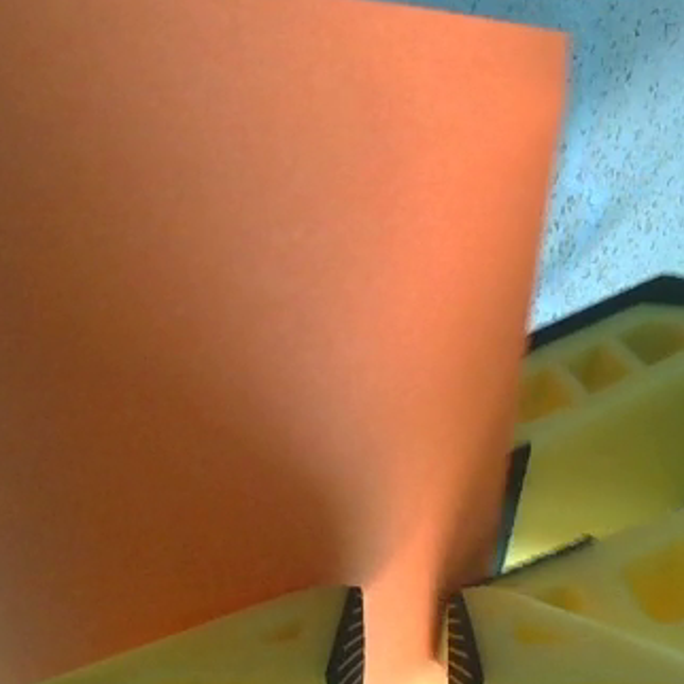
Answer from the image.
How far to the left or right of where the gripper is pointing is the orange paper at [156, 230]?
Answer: left by 0.023 meters
